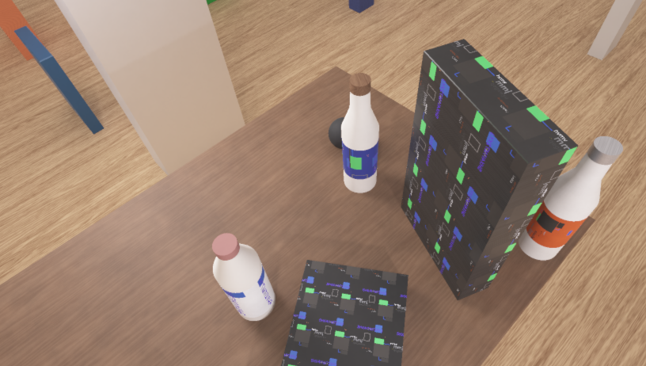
- Is distance camera to the bottle located at x=360, y=137 smaller than 400 mm? Return JSON.
- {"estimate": false}
- Say whether the point at x=503, y=247 is located less than 1000 mm from the camera that shot this. Return JSON.
- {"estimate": true}
- What is the depth value of the box located at x=476, y=165, in mm? No need to be exact. Return JSON.
- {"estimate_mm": 427}
- camera distance: the point at x=98, y=67 less than the point at x=420, y=92? Return JSON.
- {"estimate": false}
- Please tell me the depth of the point at x=368, y=304 as seen from the camera. Report lengths in mm. No need to be exact. Return JSON.
- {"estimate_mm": 576}
- From the camera, how far is the point at x=164, y=32, in mm? No need to be exact. Return JSON.
- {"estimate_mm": 1421}
- Of the point at x=218, y=238 and the point at x=317, y=300, which one is farther from the camera? Return JSON.
- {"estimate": "point at x=317, y=300"}
